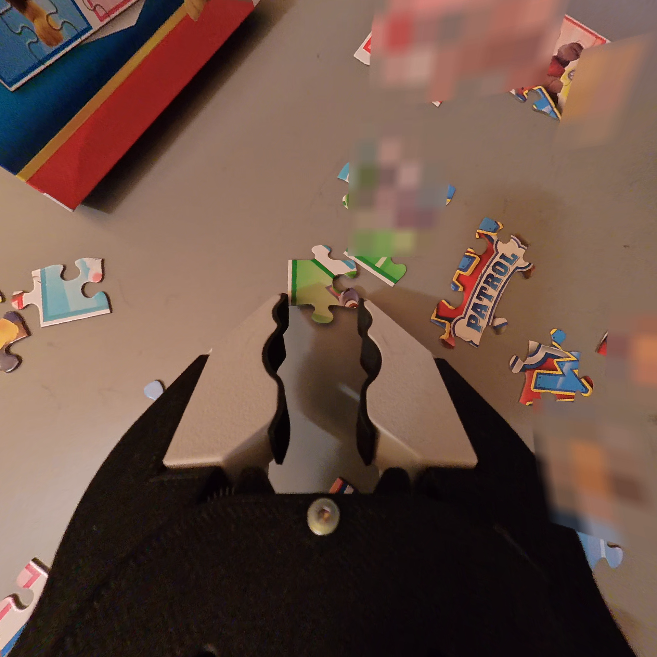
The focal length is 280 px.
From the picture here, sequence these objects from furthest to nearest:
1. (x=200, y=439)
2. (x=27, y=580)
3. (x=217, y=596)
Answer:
(x=27, y=580) → (x=200, y=439) → (x=217, y=596)

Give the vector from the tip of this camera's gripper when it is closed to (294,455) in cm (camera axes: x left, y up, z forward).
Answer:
(1.9, -8.5, 0.1)

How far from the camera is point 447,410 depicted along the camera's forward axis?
2.97 inches

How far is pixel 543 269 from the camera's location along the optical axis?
0.17m

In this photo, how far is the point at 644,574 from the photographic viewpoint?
6.06 inches

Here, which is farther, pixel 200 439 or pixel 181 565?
pixel 200 439

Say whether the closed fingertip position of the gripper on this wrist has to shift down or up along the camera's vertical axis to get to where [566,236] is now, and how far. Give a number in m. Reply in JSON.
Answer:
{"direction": "up", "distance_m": 0.045}

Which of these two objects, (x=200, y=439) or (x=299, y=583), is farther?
(x=200, y=439)

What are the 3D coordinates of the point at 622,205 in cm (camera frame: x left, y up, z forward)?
(-19.3, 8.1, 18.1)

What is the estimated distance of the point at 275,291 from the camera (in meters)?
0.16

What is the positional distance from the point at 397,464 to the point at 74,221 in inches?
8.45

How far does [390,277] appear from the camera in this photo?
0.17 metres

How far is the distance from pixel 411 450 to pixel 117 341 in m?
0.17

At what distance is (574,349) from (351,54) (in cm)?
23.9

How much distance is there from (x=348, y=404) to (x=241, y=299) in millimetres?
88

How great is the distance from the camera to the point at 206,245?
6.50 inches

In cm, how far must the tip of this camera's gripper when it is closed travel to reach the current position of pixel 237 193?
9.1

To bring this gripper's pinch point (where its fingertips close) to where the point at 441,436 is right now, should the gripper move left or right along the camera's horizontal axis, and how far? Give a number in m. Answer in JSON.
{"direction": "right", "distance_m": 0.028}

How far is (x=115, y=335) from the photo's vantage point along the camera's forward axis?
15.6cm

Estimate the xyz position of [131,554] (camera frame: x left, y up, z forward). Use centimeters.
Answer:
(3.3, -3.8, 4.6)

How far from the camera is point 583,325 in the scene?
0.17 metres

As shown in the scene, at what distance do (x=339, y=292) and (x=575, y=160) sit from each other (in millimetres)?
184

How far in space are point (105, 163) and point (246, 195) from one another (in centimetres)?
7.3

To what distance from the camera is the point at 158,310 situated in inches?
6.26

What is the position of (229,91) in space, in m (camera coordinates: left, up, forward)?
(0.064, 0.152, 0.177)

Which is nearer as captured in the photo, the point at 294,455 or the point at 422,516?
the point at 422,516

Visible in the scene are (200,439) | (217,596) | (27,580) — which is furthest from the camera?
(27,580)
